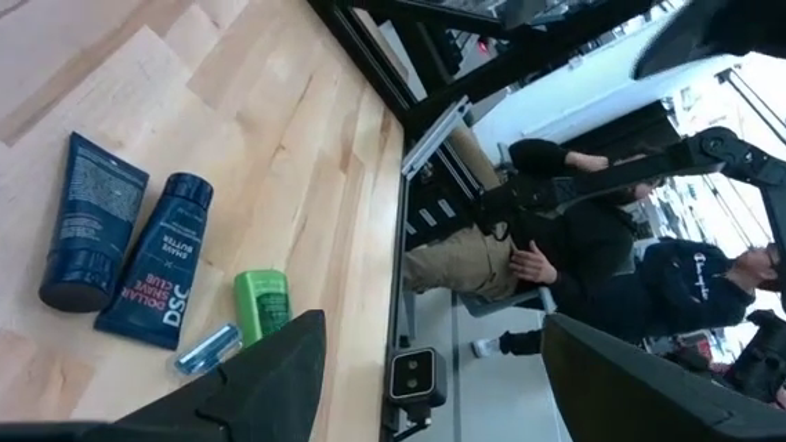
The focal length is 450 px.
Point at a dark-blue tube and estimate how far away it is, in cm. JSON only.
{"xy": [144, 315], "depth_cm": 24.1}
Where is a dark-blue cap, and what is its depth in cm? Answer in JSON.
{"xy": [187, 185], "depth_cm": 27.2}
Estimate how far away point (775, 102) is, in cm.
352.7
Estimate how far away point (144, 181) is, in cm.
27.5
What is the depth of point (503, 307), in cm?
169.6
